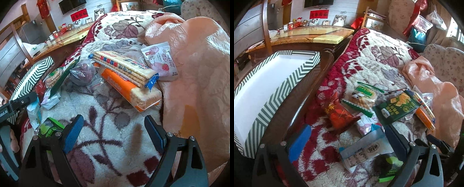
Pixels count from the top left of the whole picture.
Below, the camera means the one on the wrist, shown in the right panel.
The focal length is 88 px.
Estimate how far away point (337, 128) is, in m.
0.138
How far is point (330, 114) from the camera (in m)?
0.141
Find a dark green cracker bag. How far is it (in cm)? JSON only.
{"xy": [396, 109], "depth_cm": 14.6}
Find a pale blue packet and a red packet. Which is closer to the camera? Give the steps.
Pale blue packet: pixel (363, 151), depth ≈ 10.1 cm
Red packet: pixel (340, 113), depth ≈ 13.8 cm
Compare the depths: 10.1 < 13.8
Answer: pale blue packet
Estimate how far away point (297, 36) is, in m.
0.470
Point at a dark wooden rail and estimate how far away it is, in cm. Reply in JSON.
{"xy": [314, 80], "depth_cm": 21.0}
